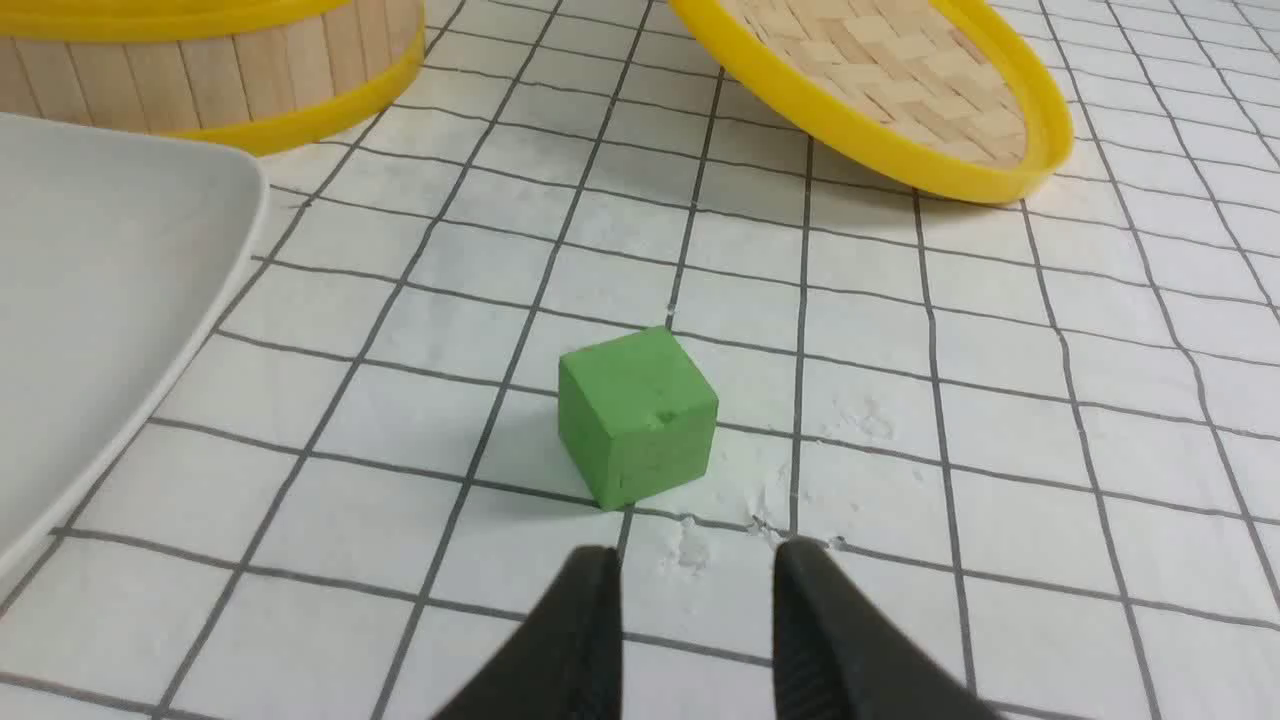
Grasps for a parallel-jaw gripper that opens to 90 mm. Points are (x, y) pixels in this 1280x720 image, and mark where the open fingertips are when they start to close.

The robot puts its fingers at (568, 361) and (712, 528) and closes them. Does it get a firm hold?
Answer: Yes

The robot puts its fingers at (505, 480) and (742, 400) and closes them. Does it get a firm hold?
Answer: Yes

